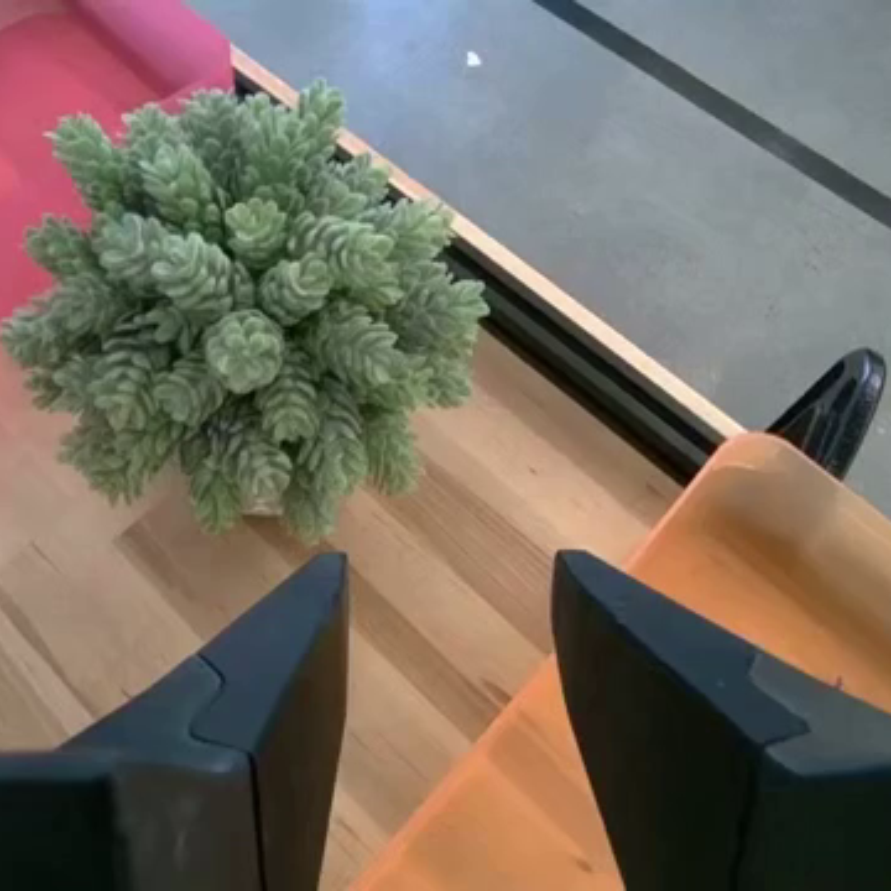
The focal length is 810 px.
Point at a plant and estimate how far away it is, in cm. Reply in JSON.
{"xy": [251, 325], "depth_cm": 21.2}
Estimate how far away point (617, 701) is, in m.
0.08
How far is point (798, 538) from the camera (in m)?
0.30
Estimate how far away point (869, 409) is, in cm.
31.6
